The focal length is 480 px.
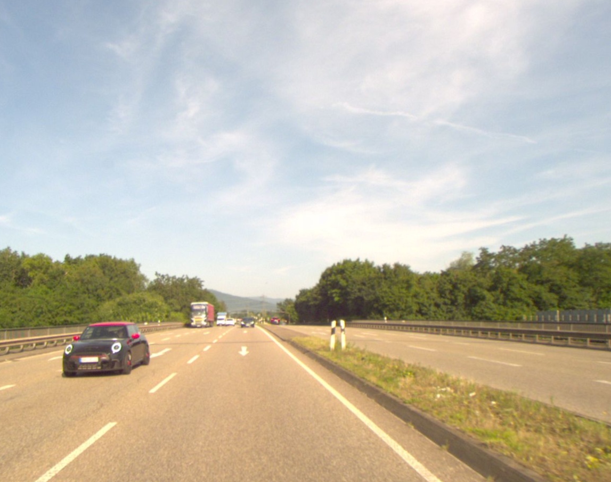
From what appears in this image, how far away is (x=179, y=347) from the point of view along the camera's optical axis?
23479 millimetres

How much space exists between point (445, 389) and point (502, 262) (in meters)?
74.2

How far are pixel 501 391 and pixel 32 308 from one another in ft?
263

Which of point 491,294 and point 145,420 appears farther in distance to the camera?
point 491,294

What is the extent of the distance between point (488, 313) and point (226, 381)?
68.8 meters

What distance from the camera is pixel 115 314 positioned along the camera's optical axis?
71895 mm

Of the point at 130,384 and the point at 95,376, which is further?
the point at 95,376

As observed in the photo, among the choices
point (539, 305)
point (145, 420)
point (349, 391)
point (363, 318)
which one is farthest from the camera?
point (539, 305)

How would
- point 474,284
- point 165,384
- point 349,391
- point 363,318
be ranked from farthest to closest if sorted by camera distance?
1. point 474,284
2. point 363,318
3. point 165,384
4. point 349,391

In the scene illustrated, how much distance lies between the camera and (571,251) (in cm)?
8026

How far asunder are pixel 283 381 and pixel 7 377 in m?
8.35

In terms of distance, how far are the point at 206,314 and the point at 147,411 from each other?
217ft

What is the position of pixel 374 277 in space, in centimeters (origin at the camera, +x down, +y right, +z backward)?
(614, 1016, -7839)

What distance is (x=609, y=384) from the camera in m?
11.1

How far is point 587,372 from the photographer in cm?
1370

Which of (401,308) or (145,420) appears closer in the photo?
(145,420)

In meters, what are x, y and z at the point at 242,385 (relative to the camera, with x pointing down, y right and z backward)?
(3.32, -1.49, -10.62)

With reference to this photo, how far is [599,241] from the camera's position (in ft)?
272

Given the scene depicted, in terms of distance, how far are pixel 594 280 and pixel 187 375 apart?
78886 millimetres

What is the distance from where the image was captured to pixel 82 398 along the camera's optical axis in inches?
358

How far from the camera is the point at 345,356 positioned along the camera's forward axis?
14.9 meters

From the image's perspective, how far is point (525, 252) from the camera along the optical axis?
3272 inches

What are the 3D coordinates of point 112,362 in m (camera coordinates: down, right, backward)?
(3.12, -5.02, -11.61)
